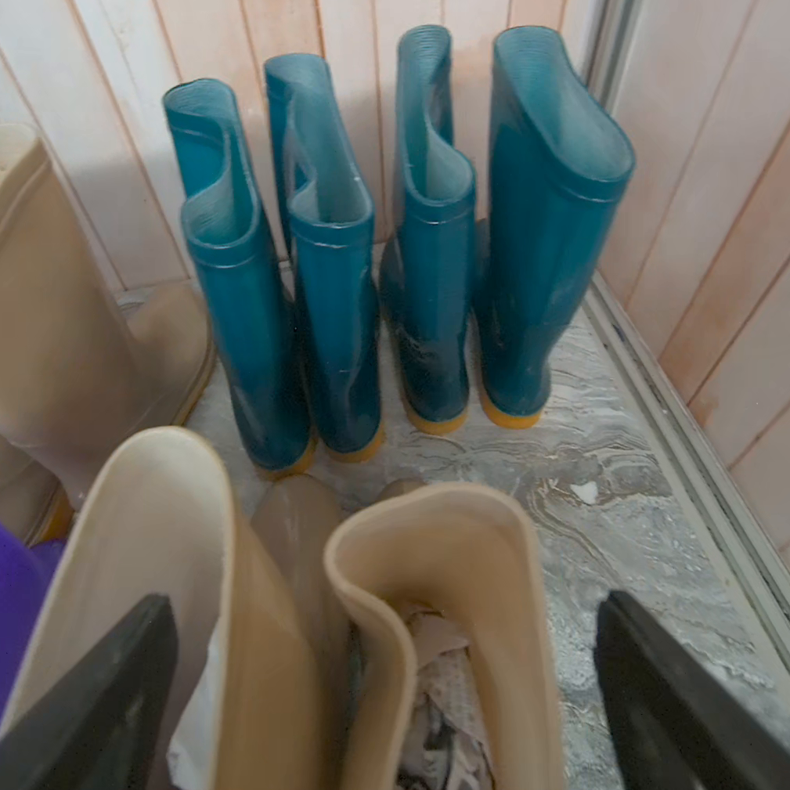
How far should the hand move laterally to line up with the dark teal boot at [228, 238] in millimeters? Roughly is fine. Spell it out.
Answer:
eighty-three millimetres left
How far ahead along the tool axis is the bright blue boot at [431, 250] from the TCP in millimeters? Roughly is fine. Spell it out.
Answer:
two hundred seven millimetres
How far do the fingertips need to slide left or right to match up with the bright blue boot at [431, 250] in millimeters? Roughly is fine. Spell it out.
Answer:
twenty-one millimetres right
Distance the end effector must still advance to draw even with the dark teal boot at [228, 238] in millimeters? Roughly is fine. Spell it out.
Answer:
one hundred ninety-three millimetres
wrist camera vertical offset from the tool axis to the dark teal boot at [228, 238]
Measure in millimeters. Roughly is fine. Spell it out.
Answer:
six millimetres up
